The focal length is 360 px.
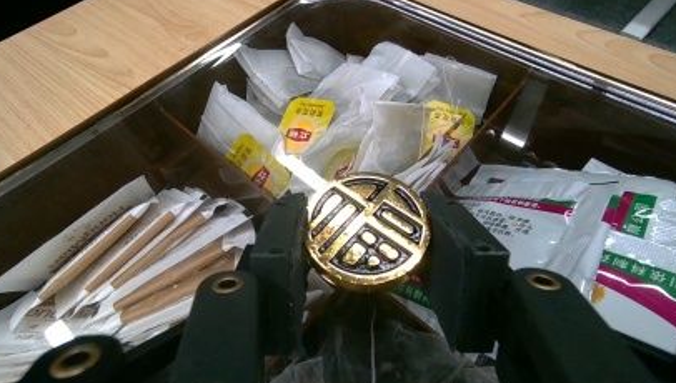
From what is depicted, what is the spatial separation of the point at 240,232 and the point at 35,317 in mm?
81

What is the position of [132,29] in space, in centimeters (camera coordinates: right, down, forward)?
(-16.9, -13.3, 29.3)

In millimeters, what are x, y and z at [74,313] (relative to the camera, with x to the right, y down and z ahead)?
(-99, 46, 133)

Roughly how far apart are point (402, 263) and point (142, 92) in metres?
0.144

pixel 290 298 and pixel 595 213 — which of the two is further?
pixel 595 213

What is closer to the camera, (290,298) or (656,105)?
(290,298)

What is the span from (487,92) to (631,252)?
3.62 inches

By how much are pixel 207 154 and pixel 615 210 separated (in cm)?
16.0

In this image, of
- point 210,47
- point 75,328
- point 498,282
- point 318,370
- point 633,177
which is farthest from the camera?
point 210,47

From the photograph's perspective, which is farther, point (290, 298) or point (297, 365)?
point (297, 365)

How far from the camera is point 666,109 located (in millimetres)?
143

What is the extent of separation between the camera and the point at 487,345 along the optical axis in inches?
2.91

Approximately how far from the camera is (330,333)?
0.366 ft

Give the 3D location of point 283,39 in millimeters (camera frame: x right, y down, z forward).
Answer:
(-30, -85, 202)

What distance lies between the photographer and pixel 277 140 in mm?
164

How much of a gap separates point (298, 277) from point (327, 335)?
4.4 cm

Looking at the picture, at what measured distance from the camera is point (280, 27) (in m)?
0.199

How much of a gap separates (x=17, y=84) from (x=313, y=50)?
0.763 ft

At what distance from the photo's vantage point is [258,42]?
19.3cm

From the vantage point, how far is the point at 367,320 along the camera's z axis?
11.3 cm

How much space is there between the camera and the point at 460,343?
7.4cm

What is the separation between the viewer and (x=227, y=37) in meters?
0.182

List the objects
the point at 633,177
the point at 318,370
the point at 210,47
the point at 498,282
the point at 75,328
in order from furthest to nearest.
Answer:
1. the point at 210,47
2. the point at 633,177
3. the point at 75,328
4. the point at 318,370
5. the point at 498,282
